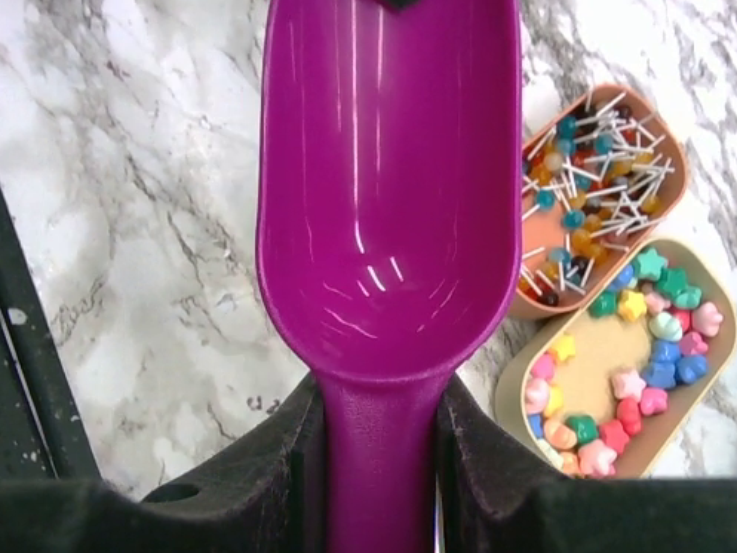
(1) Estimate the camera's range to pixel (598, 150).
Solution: 419 millimeters
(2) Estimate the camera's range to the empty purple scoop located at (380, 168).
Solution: 151 millimeters
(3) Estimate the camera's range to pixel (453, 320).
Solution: 130 millimeters
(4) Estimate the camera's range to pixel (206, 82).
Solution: 375 millimeters
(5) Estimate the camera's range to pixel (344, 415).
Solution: 116 millimeters
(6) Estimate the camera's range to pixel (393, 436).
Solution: 114 millimeters
